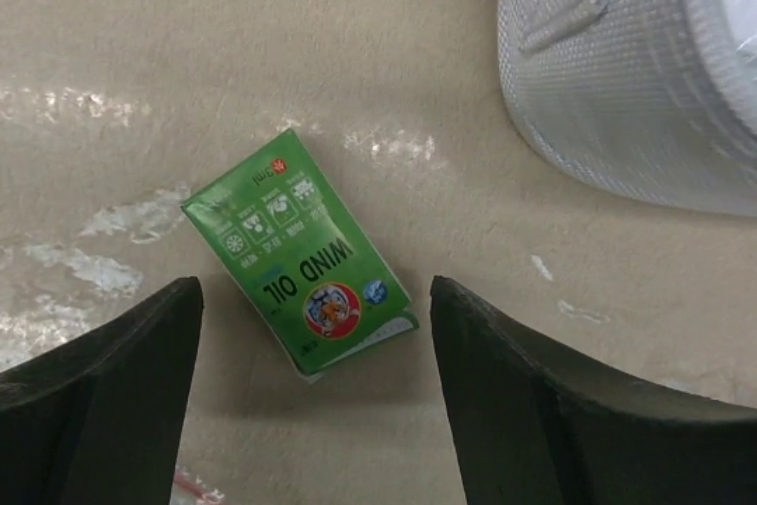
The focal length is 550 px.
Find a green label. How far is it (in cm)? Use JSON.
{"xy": [272, 216], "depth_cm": 14.2}
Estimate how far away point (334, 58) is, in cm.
15.5
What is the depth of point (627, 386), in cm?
7.5
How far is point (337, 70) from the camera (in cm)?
15.5
